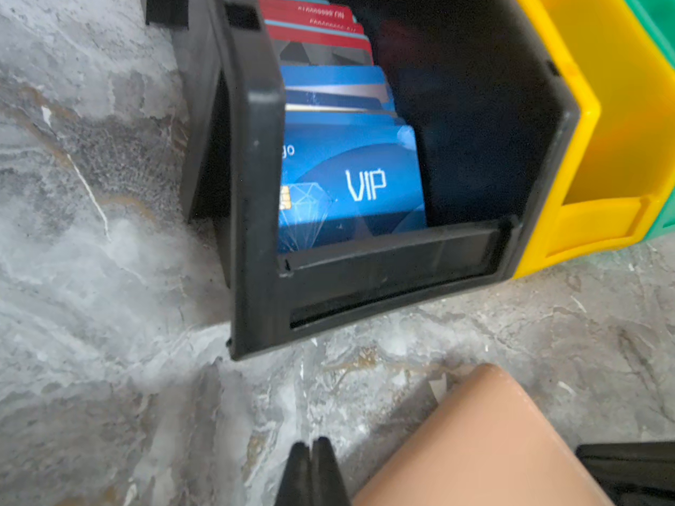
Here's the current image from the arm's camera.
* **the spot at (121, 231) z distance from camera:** 12 centimetres
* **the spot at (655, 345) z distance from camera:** 25 centimetres
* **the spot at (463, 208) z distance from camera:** 16 centimetres
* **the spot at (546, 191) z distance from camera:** 14 centimetres
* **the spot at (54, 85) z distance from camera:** 13 centimetres
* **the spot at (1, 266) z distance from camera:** 10 centimetres
